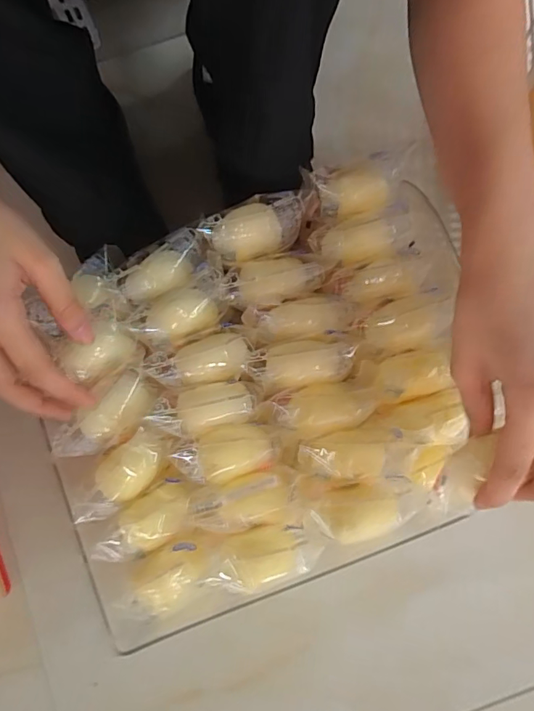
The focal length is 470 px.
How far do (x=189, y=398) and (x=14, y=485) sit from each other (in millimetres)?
262

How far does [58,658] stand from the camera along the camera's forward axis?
0.465m

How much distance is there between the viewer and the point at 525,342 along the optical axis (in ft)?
0.769

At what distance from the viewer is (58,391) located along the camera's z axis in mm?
289

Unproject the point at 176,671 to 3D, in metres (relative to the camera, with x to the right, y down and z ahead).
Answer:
(-0.090, 0.316, 0.471)

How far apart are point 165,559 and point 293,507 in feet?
0.335

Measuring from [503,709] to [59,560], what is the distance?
0.461 metres

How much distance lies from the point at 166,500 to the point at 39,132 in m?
0.262

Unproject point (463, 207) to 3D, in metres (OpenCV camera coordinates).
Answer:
(0.110, -0.083, 0.263)

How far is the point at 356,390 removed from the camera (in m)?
0.363

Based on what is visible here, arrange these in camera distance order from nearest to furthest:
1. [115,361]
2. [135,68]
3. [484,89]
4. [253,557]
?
[484,89] < [253,557] < [115,361] < [135,68]

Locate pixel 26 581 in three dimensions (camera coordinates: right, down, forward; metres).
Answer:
(-0.241, 0.226, 0.473)

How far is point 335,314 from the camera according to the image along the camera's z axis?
37.1 centimetres

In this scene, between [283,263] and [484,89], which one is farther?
[283,263]

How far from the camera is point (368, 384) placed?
14.24 inches

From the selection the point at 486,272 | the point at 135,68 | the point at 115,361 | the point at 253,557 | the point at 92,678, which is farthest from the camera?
the point at 135,68

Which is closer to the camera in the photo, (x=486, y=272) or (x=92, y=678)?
(x=486, y=272)

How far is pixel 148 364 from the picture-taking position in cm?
34.5

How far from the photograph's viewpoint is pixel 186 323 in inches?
14.58

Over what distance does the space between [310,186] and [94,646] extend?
0.483 metres

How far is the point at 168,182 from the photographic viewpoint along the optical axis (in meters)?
0.553

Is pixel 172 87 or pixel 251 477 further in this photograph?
pixel 172 87

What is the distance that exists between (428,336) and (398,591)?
282 mm
